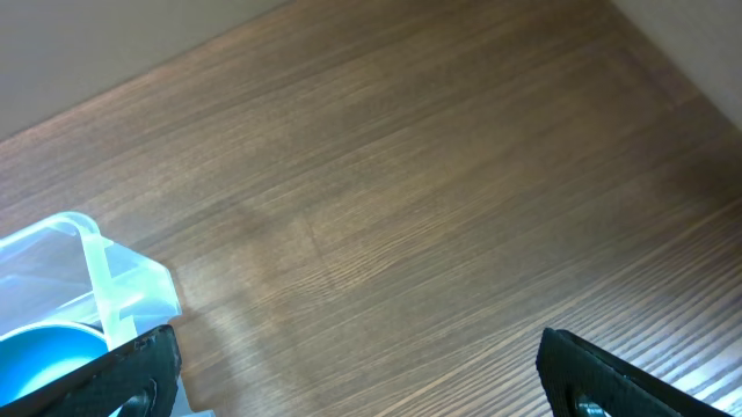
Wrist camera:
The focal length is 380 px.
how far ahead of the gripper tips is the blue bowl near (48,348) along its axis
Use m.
0.192 meters.

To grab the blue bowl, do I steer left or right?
Left.

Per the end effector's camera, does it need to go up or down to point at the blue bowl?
Down.

